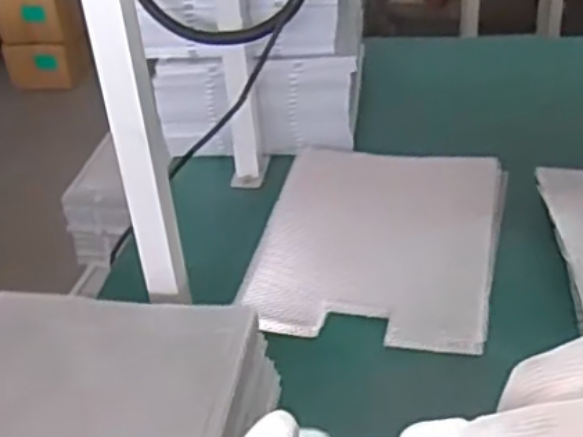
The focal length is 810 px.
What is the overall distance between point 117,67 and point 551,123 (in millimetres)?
986

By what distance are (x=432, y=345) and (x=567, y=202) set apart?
24.7cm

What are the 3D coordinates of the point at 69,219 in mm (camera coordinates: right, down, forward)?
(-423, 1, 1548)

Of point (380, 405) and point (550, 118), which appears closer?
point (380, 405)

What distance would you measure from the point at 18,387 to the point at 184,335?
13.9cm

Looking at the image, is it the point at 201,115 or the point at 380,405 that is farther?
the point at 201,115

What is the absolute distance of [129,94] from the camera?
63.9 centimetres

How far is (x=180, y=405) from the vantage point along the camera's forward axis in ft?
2.095

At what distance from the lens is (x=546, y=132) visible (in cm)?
142.6

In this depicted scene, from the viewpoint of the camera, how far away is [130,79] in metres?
0.633

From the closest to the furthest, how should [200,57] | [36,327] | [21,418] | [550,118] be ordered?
1. [21,418]
2. [36,327]
3. [200,57]
4. [550,118]

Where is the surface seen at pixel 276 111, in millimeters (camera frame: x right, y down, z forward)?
(-20, -140, 1062)

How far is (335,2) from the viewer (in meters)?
0.954

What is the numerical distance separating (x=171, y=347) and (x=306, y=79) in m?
0.471

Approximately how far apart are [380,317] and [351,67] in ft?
1.124

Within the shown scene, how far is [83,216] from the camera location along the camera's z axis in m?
1.544

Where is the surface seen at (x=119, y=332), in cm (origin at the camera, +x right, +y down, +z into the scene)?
(-14.8, 9.8, 69.9)

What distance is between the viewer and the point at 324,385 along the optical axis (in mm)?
756

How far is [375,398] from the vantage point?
73.7cm

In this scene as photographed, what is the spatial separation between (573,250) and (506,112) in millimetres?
672

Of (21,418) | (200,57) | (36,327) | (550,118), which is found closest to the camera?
(21,418)

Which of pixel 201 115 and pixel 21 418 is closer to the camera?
pixel 21 418

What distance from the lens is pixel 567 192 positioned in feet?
2.973
